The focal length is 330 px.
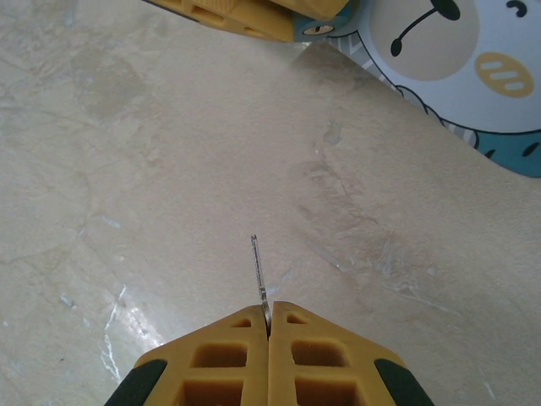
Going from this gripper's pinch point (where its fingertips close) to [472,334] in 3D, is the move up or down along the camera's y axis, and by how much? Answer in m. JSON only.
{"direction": "down", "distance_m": 0.022}

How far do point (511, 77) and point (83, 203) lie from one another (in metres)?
0.21

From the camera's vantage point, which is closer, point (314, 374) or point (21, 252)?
point (314, 374)

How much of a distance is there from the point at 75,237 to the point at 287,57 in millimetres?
162

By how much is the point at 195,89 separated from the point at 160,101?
0.078 feet

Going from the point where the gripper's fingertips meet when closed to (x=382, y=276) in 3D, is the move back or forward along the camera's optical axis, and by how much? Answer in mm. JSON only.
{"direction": "forward", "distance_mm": 58}

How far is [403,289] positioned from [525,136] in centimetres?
9.8

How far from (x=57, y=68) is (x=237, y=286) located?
20.4 cm

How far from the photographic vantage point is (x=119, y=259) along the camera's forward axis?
7.06 inches

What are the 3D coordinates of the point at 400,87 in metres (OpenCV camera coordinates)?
(0.034, -0.029, 0.086)

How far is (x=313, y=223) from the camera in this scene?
16.5 cm

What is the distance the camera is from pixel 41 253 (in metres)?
0.19

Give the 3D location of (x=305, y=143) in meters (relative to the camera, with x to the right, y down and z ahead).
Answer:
(0.020, -0.031, 0.180)

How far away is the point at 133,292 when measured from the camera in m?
0.17

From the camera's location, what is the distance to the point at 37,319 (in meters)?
0.18

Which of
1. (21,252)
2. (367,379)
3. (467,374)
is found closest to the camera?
(367,379)

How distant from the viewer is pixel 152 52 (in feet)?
0.73

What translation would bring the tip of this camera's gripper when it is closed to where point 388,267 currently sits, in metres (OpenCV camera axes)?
(0.054, -0.003, 0.058)

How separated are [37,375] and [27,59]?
0.22 meters

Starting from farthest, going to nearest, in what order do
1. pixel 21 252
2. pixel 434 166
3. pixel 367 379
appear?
pixel 21 252 → pixel 434 166 → pixel 367 379

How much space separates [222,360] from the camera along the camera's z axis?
0.07 meters

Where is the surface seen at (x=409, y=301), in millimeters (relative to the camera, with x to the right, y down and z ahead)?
(62, 44, 146)

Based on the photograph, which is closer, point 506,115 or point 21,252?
point 506,115

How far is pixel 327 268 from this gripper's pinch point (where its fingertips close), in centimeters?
6.9

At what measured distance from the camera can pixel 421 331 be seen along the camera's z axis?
142 mm

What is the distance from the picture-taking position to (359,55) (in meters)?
0.09

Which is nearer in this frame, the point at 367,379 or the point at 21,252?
the point at 367,379
